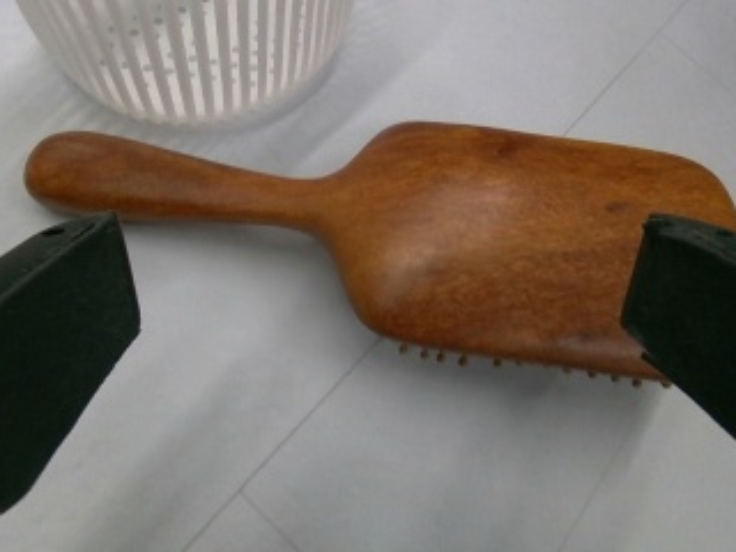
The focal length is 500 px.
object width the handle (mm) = 22
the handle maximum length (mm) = 95
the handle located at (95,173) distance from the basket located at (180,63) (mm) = 45
